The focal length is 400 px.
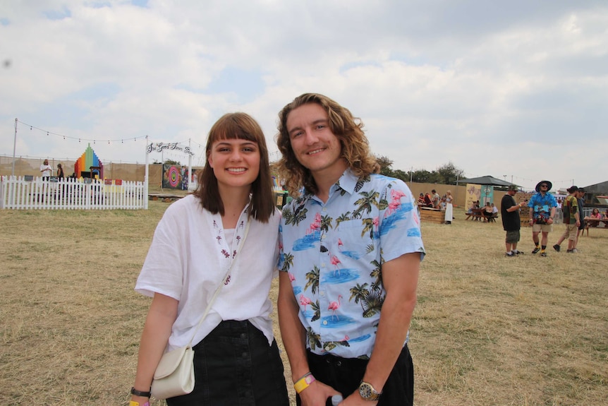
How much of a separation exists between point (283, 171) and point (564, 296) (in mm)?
5718

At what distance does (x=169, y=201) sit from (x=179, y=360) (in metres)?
22.0

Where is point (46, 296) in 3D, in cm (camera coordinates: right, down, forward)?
(-312, 113, 482)

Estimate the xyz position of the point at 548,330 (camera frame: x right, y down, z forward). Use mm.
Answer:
(2627, 1365, 4285)

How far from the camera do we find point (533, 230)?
921 cm

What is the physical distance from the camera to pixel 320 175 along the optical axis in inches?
62.3

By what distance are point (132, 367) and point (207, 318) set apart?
2266mm

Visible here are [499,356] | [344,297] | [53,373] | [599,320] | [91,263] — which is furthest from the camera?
[91,263]

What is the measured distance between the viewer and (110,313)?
443 centimetres

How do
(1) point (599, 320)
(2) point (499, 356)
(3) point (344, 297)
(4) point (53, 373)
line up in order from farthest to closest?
(1) point (599, 320)
(2) point (499, 356)
(4) point (53, 373)
(3) point (344, 297)

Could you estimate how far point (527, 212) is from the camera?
63.8 ft

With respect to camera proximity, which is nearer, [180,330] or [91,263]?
[180,330]

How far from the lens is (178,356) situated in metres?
1.41

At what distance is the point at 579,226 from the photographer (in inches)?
390

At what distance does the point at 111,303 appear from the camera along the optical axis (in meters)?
4.76

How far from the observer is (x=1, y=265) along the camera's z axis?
20.5 feet

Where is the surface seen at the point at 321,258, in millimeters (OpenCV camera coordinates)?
(64, 205, 1468)

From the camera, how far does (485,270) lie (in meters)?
7.42

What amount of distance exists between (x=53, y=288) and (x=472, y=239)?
11.1m

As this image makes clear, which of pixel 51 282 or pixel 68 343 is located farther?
pixel 51 282

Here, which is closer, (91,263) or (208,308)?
(208,308)

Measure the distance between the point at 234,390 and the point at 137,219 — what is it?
13.1 meters

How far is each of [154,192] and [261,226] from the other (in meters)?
28.7
